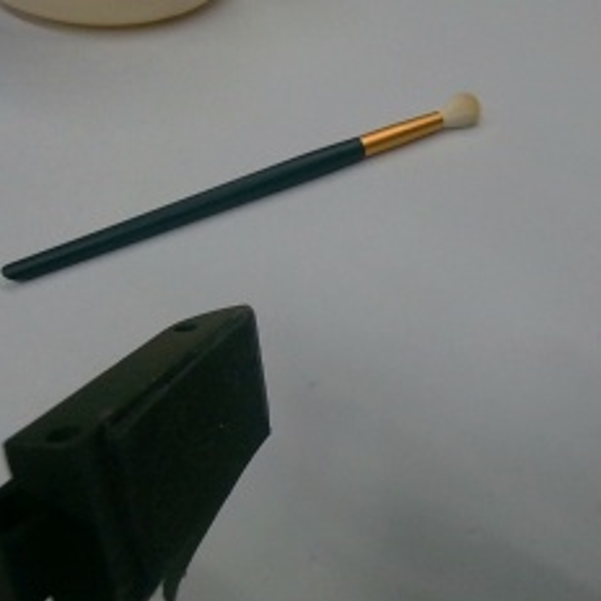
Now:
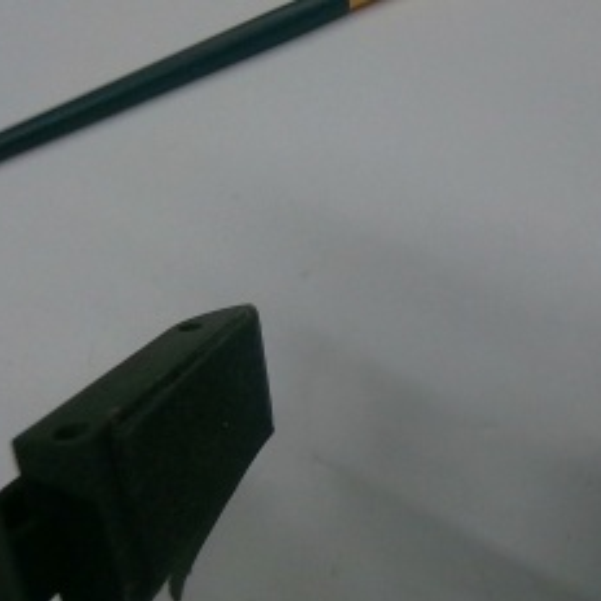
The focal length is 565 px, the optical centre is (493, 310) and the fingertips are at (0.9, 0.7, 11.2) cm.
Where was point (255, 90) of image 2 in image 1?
[277, 221]
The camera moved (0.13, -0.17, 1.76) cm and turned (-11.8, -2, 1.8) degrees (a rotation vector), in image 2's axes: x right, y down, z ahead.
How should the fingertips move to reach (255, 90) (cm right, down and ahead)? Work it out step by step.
Same point in image 1: (277, 221)
Lens distortion: small
With the camera's turn undone = (277, 221) rotated by (11.8, 2, -1.8) degrees = (284, 105)
Parallax in x = 284 - 255 = 29 px
Pixels from centre = 284 - 493 = -209 px
Depth = (focal length * move right - pixels from centre * move ahead) / parallax = (565 * 0.13 - (-209) * 1.76) / 29 = (73.45 - (-367.84)) / 29 = 441.29 / 29 = 15.2 cm
Right of the camera = (x - centre x) * depth / focal length = (255 - 493) * 15.2 / 565 = -6.4 cm
Down from the camera = (y - centre y) * depth / focal length = (90 - 310) * 15.2 / 565 = -5.9 cm
Offset = (right, down, depth) - fingertips = (-6.4, -5.9, 15.2) - (0.9, 0.7, 11.2) = (-7.3, -6.6, 4.0) cm
Between the fingers? no
